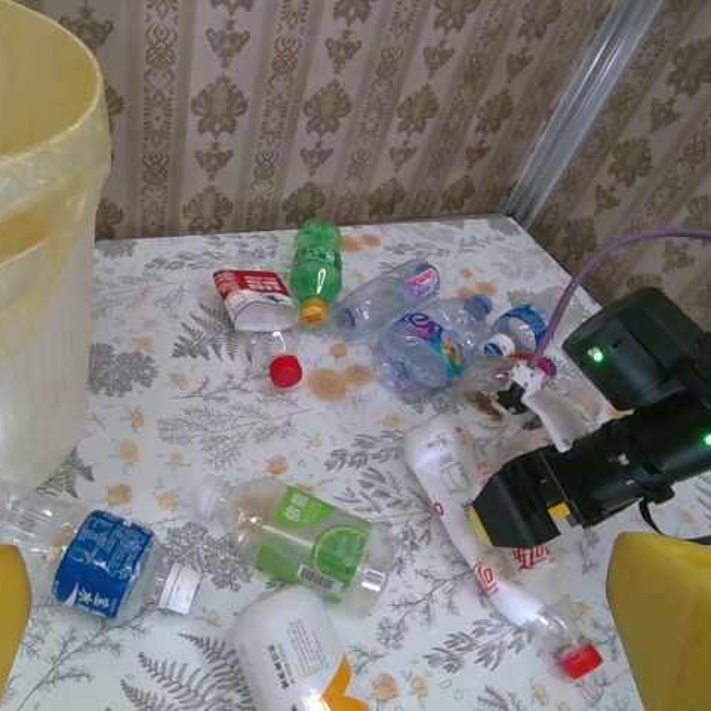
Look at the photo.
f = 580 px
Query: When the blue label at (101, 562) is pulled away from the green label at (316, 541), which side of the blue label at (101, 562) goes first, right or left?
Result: Left
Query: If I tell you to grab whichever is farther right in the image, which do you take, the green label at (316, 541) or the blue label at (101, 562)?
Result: The green label
